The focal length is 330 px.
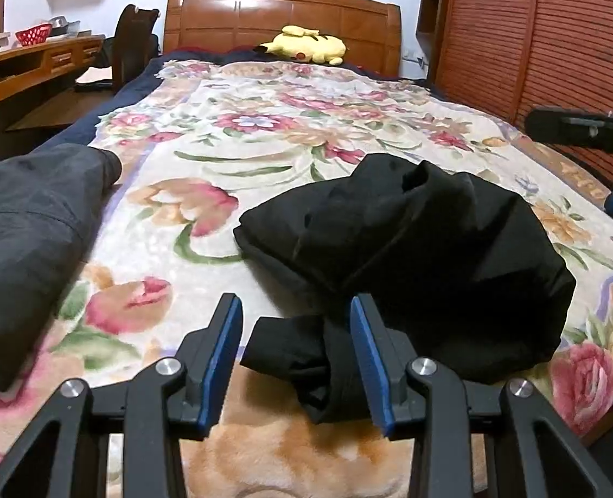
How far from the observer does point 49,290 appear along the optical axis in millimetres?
218

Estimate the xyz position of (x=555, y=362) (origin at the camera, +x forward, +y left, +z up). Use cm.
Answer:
(24.0, -23.7, -11.5)

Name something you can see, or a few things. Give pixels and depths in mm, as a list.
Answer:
- floral blanket (280, 128): 737 mm
- wardrobe (546, 20): 806 mm
- yellow plush toy (307, 44): 1553 mm
- black garment (421, 253): 189 mm

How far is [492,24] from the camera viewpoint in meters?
1.121

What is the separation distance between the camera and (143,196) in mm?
428

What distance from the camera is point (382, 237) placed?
18.8 centimetres

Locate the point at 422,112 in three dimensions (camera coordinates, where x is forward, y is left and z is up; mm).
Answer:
(1123, -442, 503)

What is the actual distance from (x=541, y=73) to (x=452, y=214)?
4.261 ft

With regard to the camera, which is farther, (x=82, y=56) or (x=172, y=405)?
(x=82, y=56)

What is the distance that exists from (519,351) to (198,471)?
0.772ft

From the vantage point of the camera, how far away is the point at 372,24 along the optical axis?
173.9cm

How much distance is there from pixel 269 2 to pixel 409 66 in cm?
107.7

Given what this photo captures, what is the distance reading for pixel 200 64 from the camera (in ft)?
4.641

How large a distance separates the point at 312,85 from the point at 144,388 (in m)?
1.542

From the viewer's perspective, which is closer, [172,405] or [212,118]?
[172,405]

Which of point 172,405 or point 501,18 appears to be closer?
point 172,405

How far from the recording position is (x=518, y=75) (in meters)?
1.054

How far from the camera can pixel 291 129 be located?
74.7 cm
